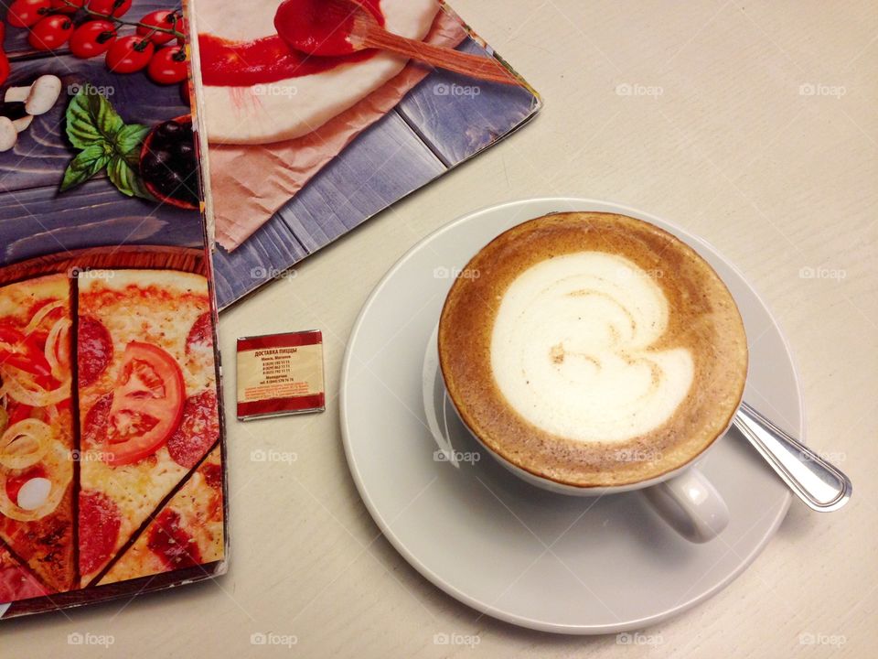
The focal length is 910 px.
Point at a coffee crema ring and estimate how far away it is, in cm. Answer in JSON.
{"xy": [593, 350], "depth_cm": 30.2}
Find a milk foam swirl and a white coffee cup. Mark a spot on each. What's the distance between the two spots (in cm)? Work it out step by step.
Milk foam swirl: pixel (588, 349), depth ~ 30.2 cm
White coffee cup: pixel (662, 495), depth ~ 29.5 cm
Offset across the image ~ 5.3 cm
Depth offset = 30.2 - 29.5 = 0.7 cm
Distance = sqrt(offset across the image**2 + depth offset**2) = sqrt(5.3**2 + 0.7**2) = 5.3 cm
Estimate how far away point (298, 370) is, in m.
0.356
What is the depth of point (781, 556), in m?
0.335
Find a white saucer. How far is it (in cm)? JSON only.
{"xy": [519, 517], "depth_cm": 31.8}
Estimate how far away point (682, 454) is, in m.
0.287
